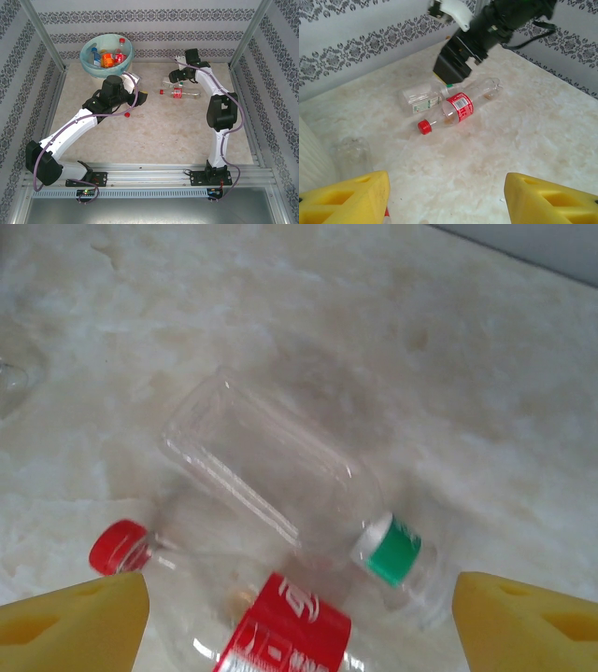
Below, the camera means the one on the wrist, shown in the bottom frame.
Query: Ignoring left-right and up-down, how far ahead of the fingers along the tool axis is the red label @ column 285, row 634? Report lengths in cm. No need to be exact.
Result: The red label @ column 285, row 634 is 4 centimetres ahead.
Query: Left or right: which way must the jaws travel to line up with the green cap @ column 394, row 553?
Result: For the green cap @ column 394, row 553, it's right.
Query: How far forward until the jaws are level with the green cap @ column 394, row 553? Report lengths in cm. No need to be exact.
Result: Roughly 7 centimetres.
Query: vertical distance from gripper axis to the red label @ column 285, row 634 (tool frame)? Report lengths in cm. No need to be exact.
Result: Looks like 7 centimetres down.
